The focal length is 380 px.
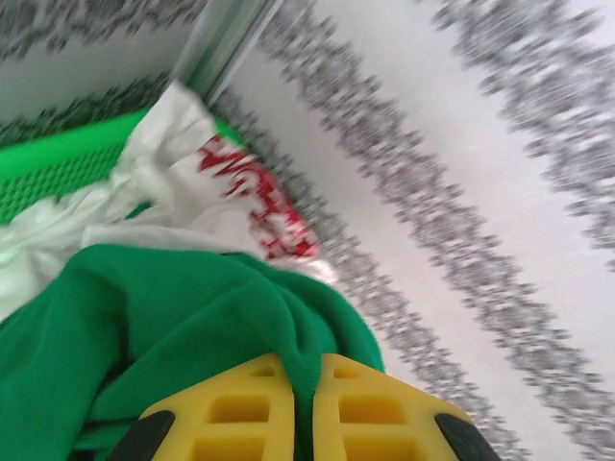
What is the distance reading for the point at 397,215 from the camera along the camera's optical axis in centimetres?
38.8

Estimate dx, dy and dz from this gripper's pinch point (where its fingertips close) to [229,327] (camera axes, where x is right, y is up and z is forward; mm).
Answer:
(-19, 11, 1)

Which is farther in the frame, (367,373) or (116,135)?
(116,135)

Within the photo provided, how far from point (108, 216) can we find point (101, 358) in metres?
0.255

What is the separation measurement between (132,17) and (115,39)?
0.068ft

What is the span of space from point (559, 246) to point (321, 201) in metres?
0.232

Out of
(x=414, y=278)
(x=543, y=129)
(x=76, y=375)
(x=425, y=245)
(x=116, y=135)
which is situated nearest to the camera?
(x=76, y=375)

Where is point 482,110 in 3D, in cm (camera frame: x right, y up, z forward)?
(14.1, 9.5, 29.2)

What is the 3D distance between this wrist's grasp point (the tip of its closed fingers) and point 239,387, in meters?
0.025

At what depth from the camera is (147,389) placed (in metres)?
0.101

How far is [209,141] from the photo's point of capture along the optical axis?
37.3cm

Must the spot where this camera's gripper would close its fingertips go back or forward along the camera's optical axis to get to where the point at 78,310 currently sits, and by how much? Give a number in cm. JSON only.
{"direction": "forward", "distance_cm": 1.8}

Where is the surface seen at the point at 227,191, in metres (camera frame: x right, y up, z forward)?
(-0.071, 0.041, 0.366)

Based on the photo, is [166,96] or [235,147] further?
[235,147]

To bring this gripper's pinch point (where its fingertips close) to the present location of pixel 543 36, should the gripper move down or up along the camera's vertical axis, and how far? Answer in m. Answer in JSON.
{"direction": "up", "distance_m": 0.165}

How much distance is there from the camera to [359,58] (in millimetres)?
318

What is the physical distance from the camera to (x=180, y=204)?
1.156 feet

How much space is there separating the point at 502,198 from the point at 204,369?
0.999 ft

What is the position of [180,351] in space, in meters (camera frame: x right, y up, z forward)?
(-0.032, -0.031, 0.099)

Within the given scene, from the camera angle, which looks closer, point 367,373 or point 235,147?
point 367,373

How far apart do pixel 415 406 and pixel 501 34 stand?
11.10 inches

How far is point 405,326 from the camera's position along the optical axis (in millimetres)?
471

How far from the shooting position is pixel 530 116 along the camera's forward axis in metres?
0.277

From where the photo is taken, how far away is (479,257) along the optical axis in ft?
1.196

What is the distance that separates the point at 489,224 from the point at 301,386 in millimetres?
319

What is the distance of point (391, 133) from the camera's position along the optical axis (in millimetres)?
342

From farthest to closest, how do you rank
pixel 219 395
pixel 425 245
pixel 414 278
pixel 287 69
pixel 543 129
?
pixel 414 278 → pixel 425 245 → pixel 287 69 → pixel 543 129 → pixel 219 395
